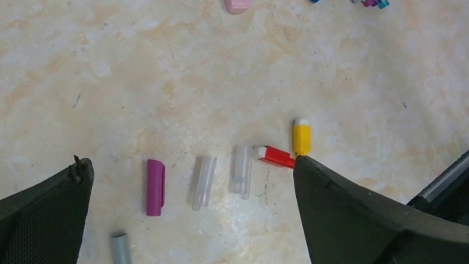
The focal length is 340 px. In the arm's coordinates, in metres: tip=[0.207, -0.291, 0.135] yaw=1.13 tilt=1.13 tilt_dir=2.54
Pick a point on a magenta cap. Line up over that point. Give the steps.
Magenta cap: at (154, 165)
Going straight down, the gripper lands at: (146, 180)
Gap right in the image ~ 0.005 m
Gap up in the image ~ 0.011 m
Image right, in the arm's axes = (cos(yaw), sin(yaw)) = (cos(1.13), sin(1.13)) = (0.427, 0.904)
Image up, in the arm's axes = (-sin(yaw), cos(yaw)) = (-0.904, 0.427)
Move = gap right * image right + gap up * image up = 0.005 * (0.427, 0.904) + 0.011 * (-0.904, 0.427) = (-0.008, 0.009) m
New position = tip + move = (0.207, -0.291) + (-0.008, 0.009) = (0.199, -0.282) m
Distance to move = sqrt((-0.008)**2 + 0.009**2) = 0.012 m
Lined up before moving (within 0.02 m)? 0.012 < 0.02, so yes
